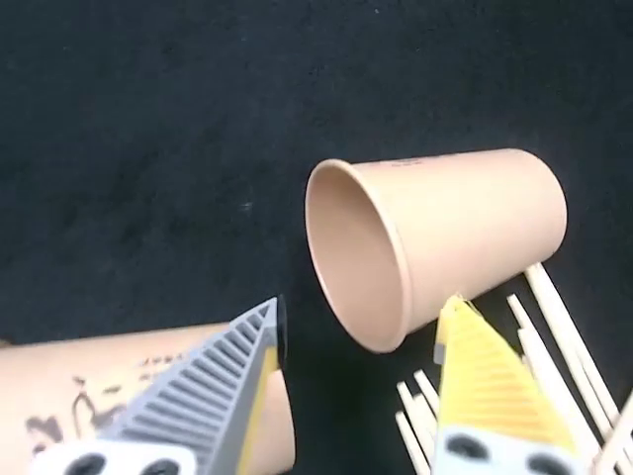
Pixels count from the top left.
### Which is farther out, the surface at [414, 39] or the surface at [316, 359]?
The surface at [414, 39].

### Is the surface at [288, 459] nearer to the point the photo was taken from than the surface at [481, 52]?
Yes.

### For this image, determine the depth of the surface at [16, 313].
17.7 cm.

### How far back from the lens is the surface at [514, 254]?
15.9 cm.

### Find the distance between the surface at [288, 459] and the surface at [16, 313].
12.0 cm.

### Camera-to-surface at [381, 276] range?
18.2 cm.

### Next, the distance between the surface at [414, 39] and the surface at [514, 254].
14.2 cm.

